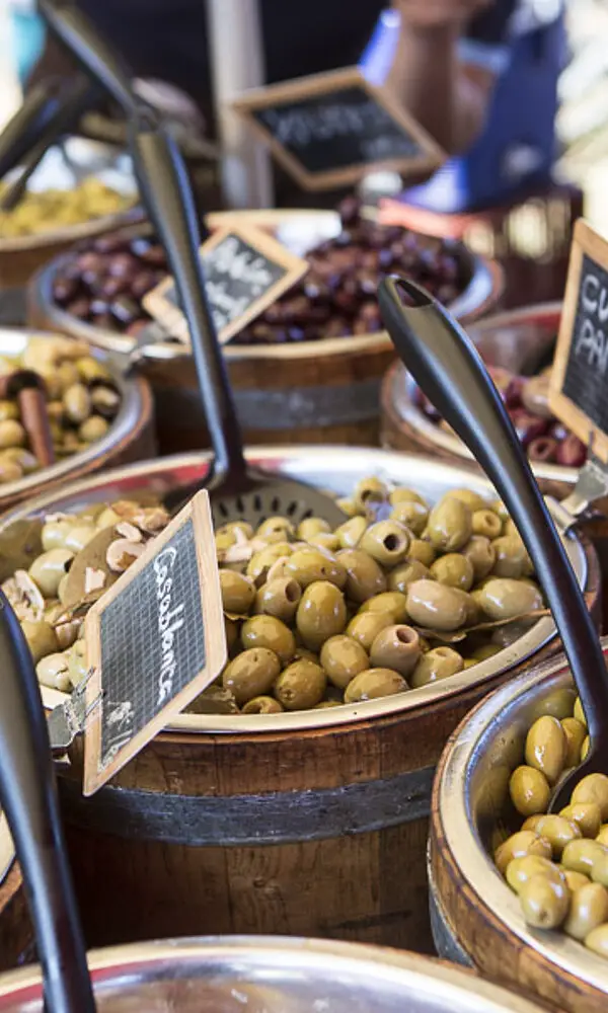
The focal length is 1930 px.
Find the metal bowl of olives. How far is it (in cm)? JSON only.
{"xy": [516, 376], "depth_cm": 120.1}
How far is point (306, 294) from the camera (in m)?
1.289
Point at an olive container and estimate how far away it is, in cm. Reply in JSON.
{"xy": [272, 373], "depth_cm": 120.2}
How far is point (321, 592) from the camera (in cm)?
90.4
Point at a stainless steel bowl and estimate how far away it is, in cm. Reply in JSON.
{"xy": [297, 239], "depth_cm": 145.4}
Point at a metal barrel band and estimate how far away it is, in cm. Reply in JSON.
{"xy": [253, 812], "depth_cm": 83.7}
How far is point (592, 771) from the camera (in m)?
0.819
